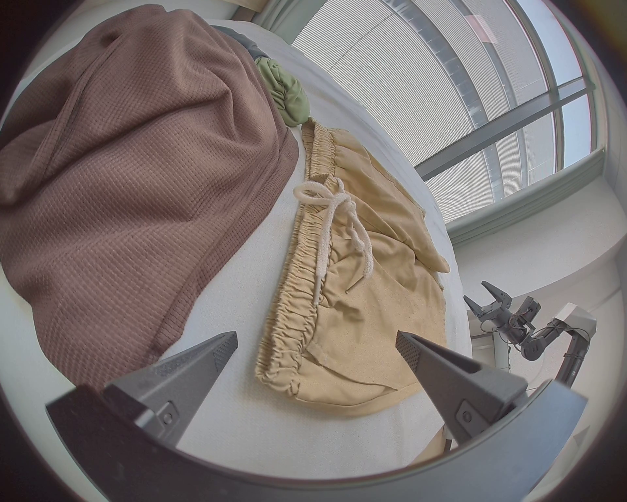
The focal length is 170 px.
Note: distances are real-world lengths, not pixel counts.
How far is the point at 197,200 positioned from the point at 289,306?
0.083 meters

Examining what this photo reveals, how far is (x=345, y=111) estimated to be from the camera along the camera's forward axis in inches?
16.08

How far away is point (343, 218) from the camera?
149mm

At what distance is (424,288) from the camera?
29.8 centimetres

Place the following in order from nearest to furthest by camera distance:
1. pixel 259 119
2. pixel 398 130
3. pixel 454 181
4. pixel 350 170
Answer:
pixel 259 119
pixel 350 170
pixel 398 130
pixel 454 181

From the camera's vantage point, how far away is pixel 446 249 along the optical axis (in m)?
0.755

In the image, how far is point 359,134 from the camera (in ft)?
1.297

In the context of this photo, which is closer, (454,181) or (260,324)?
(260,324)

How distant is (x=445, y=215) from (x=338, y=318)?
197.6 centimetres

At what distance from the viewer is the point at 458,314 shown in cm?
50.1

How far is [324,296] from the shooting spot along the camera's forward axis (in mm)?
121

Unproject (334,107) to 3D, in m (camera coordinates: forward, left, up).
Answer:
(0.361, -0.054, 0.380)

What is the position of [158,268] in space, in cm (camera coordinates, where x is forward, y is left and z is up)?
(6.0, 7.1, -0.8)

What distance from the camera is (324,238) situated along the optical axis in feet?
0.429

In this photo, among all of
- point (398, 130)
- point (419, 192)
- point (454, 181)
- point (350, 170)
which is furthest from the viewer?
point (454, 181)

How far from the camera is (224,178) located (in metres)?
0.098

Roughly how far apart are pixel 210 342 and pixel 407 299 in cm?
27.6

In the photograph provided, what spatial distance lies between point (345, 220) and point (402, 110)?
1.344 meters

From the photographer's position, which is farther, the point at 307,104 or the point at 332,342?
the point at 307,104

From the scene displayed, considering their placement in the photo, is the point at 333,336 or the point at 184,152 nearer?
the point at 184,152

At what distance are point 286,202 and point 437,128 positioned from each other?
152.3 centimetres

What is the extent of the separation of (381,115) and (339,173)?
123.9cm

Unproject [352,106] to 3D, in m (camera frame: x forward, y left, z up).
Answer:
(0.518, -0.148, 0.555)
